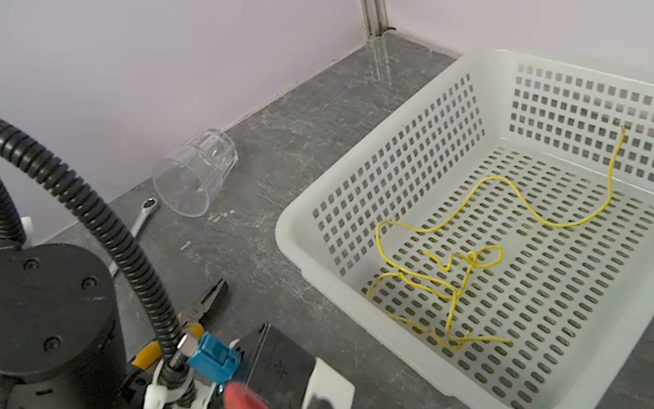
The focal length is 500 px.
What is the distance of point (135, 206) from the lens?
0.679 metres

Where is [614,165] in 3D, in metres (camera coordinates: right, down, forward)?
(0.286, -0.041, 0.522)

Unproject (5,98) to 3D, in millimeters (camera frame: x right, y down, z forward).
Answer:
(-414, -129, 607)

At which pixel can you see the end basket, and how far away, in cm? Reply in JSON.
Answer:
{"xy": [386, 178], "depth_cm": 51.8}

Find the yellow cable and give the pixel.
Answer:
[472,260]

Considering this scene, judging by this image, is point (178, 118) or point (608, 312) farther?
point (178, 118)

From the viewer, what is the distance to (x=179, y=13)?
69.1 centimetres

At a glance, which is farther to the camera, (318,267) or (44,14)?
(44,14)

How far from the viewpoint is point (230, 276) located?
56.3 centimetres

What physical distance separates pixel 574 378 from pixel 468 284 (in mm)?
108

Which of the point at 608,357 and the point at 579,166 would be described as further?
the point at 579,166

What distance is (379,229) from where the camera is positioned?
52.6 cm

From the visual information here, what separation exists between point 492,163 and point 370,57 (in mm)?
311

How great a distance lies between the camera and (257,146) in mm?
714

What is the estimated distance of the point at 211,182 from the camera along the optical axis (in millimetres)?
648

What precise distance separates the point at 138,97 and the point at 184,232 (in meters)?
0.221

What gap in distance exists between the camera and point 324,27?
856 mm

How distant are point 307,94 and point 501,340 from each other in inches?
18.22

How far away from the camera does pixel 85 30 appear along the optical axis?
2.050 ft
